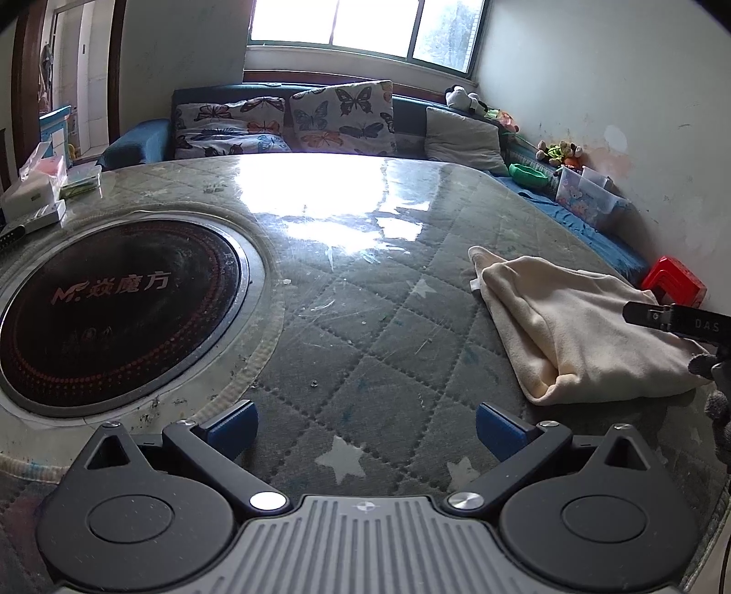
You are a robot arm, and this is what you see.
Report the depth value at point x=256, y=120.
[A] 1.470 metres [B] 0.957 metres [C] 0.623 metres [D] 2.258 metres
[A] 1.470 metres
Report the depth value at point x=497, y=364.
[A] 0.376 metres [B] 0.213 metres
[B] 0.213 metres
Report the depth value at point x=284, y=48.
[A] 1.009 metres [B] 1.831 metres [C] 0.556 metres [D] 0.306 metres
[B] 1.831 metres
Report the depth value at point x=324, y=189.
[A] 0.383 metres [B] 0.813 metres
[A] 0.383 metres
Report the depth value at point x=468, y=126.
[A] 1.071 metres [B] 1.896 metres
[B] 1.896 metres
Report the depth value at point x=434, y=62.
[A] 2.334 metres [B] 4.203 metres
[A] 2.334 metres
